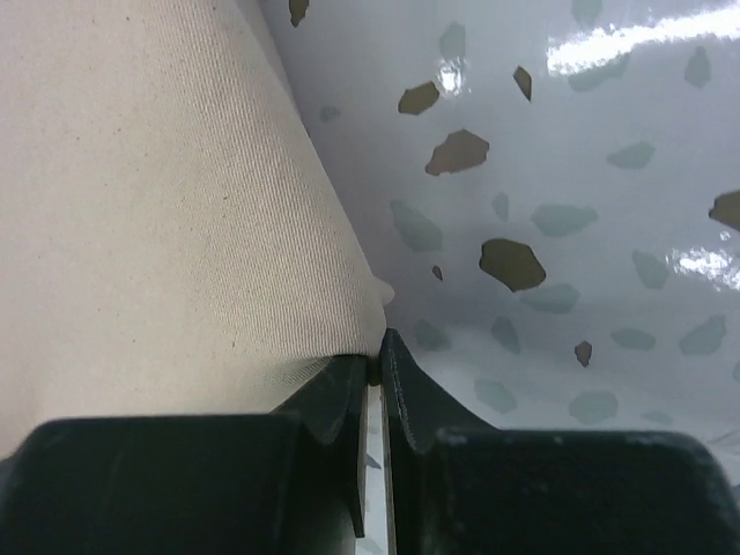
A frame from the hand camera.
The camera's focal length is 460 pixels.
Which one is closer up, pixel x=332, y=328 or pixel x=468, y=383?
Pixel x=332, y=328

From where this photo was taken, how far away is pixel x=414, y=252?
15.7 centimeters

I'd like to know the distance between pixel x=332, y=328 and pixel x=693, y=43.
11.3 centimeters

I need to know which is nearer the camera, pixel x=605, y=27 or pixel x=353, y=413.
Pixel x=353, y=413

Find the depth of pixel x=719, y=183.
11.1 centimeters

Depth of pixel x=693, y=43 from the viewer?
10.4 centimeters

